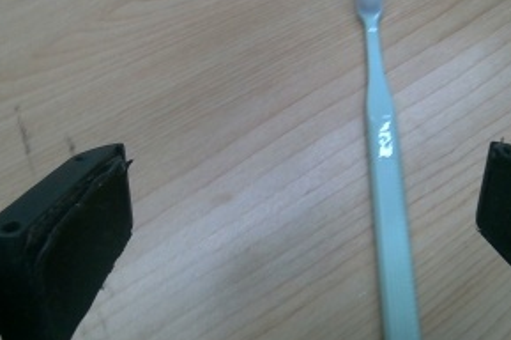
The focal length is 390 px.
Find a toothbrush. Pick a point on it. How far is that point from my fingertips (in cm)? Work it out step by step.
Where the fingertips would meet: pixel (294, 162), depth ~ 11.4 cm
Toothbrush: pixel (400, 326), depth ~ 14.0 cm
Ahead = object depth - fingertip depth = 14.0 - 11.4 = 2.6 cm
Right of the fingertips ~ 4.1 cm
Down from the fingertips ~ 6.2 cm
Distance = sqrt(ahead**2 + right**2 + down**2) = sqrt(2.6**2 + 4.1**2 + 6.2**2) = 7.9 cm
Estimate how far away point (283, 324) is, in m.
0.15
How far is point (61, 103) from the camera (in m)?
0.20
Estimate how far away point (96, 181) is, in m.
0.08
